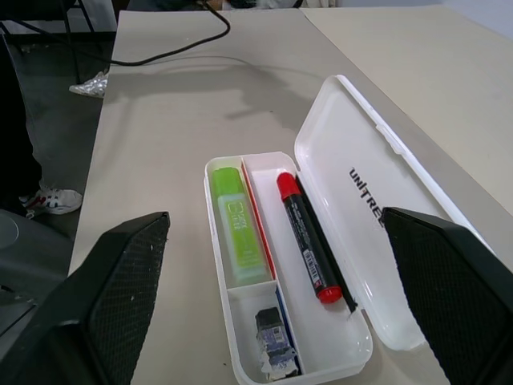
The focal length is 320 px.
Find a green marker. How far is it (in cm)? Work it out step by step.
Location: (250, 270)
Edge pixels: (223, 229), (254, 222)
Size in the image = √((254 - 223)² + (229 - 222)²) = 32 px
Real size ≈ 2.4 cm
Distance from the camera = focal length · real size / size in the image = 320 · 2.4 / 32 = 24.0 cm
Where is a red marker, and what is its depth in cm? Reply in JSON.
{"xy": [329, 292], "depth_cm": 20.3}
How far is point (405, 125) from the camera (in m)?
0.38
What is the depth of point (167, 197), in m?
0.28
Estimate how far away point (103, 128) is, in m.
0.35
